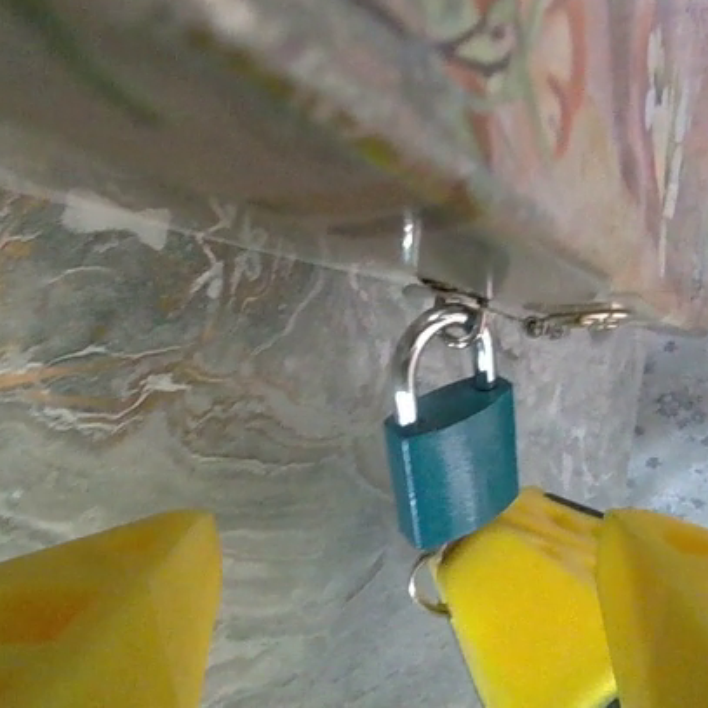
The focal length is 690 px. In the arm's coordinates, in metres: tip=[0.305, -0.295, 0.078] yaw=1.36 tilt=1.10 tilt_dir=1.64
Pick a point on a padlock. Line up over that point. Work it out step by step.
Padlock: pixel (451, 460)
Going straight down, the gripper lands at: (101, 455)
Error right in the picture ~ 0.024 m
Error up in the picture ~ 0.002 m
Picture right, in the arm's axes = (cos(yaw), sin(yaw)) = (cos(1.36), sin(1.36)) = (0.209, 0.978)
Picture up, in the arm's axes = (-sin(yaw), cos(yaw)) = (-0.978, 0.209)
Move = error right * picture right + error up * picture up = 0.024 * (0.209, 0.978) + 0.002 * (-0.978, 0.209) = (0.003, 0.024) m
Target = tip + move = (0.305, -0.295) + (0.003, 0.024) = (0.308, -0.271) m
Distance to move = sqrt(0.003**2 + 0.024**2) = 0.024 m
Lined up before moving (within 0.02 m)? 0.024 >= 0.02, so no
